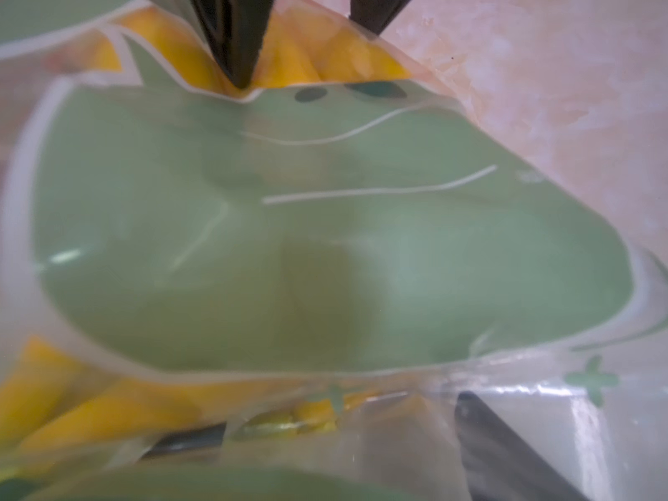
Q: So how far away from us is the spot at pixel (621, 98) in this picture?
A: The range from the camera to the spot at pixel (621, 98) is 14.7 cm.
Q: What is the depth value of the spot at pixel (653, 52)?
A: The spot at pixel (653, 52) is at a depth of 15.2 cm.
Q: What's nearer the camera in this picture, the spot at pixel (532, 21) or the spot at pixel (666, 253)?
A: Of the spot at pixel (532, 21) and the spot at pixel (666, 253), the lower depth value goes to the spot at pixel (666, 253).
